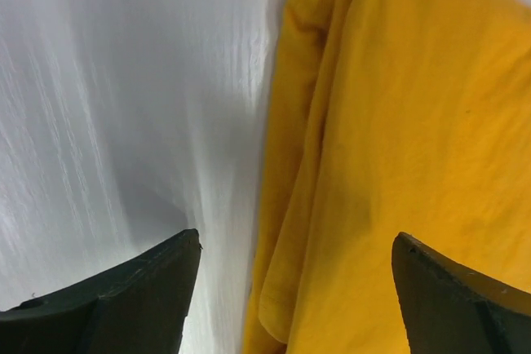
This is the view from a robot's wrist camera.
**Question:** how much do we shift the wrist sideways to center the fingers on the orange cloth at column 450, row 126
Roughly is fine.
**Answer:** 74 mm right.

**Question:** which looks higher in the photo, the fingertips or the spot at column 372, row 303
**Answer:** The fingertips.

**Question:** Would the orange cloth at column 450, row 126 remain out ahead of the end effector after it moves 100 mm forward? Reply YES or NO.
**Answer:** NO.

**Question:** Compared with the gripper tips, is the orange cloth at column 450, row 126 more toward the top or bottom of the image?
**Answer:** Top.

